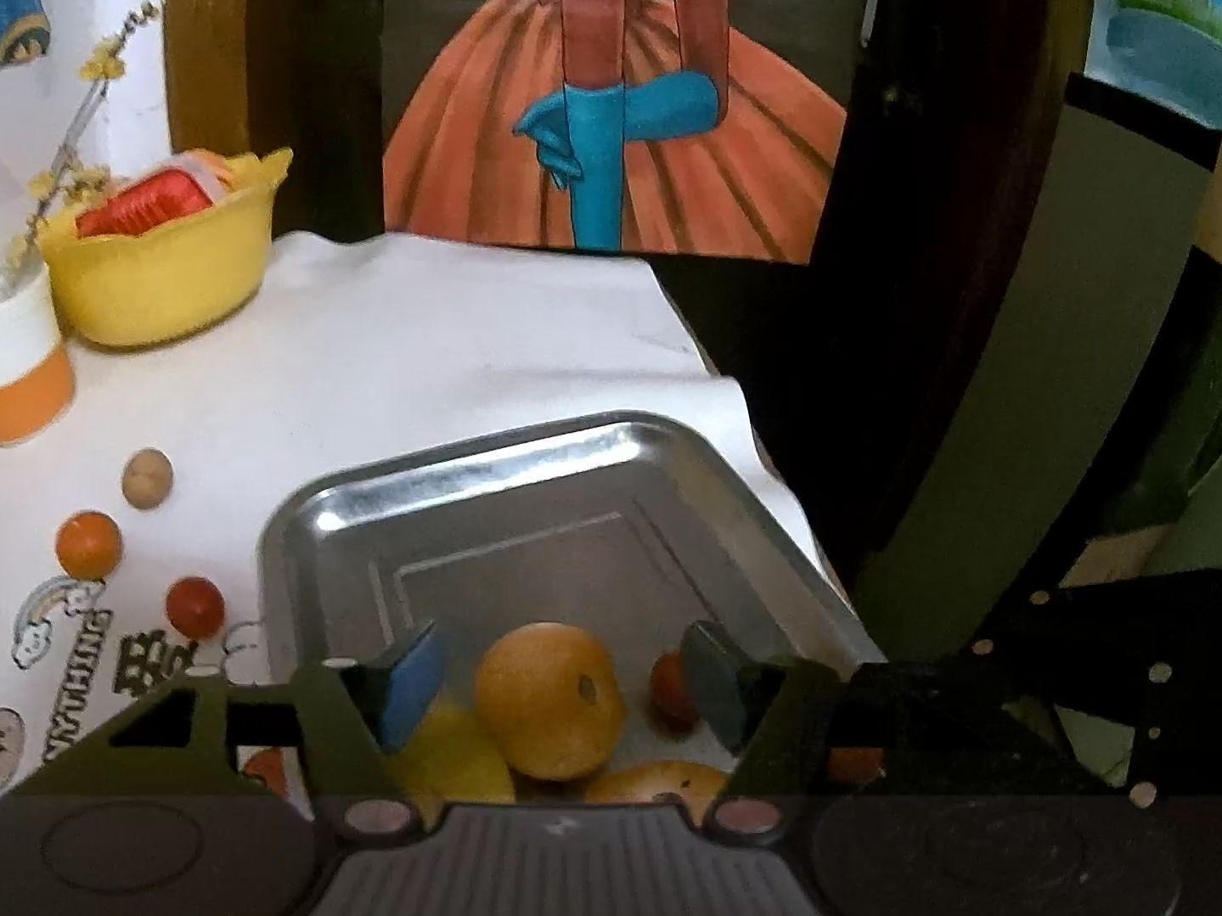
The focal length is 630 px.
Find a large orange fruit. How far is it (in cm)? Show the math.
Position in the image: (549, 699)
Edge pixels: (480, 724), (617, 683)
Apparent span = √((617 − 480)² + (724 − 683)²) = 143 px
Actual span ≈ 4.0 cm
Depth = focal length × actual span ÷ apparent span = 630 × 4.0 ÷ 143 = 17.6 cm
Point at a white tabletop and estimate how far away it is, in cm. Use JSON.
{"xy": [388, 368], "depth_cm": 37.2}
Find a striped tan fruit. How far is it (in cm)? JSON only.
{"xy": [660, 784], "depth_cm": 15.1}
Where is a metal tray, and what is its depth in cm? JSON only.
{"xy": [473, 513], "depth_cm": 27.9}
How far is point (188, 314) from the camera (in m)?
0.365
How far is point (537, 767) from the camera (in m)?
0.162
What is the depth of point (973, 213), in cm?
63.3
